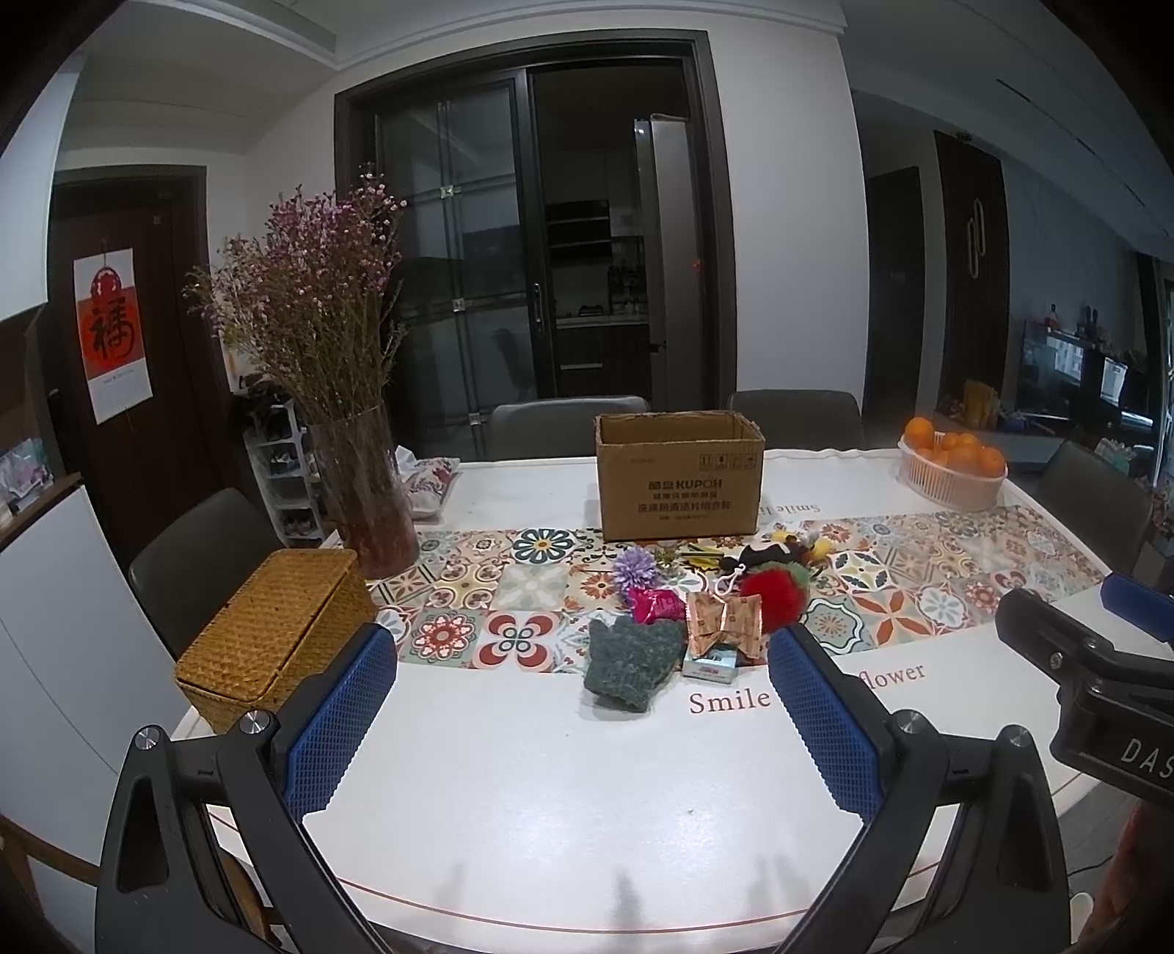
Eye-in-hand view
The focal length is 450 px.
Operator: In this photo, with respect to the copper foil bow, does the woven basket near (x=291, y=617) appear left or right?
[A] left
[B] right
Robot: [A] left
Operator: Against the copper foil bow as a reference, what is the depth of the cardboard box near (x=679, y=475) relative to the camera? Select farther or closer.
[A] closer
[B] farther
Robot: [B] farther
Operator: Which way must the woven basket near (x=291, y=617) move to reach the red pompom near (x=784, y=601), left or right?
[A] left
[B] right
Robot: [B] right
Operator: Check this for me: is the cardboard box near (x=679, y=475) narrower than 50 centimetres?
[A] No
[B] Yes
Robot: [B] Yes
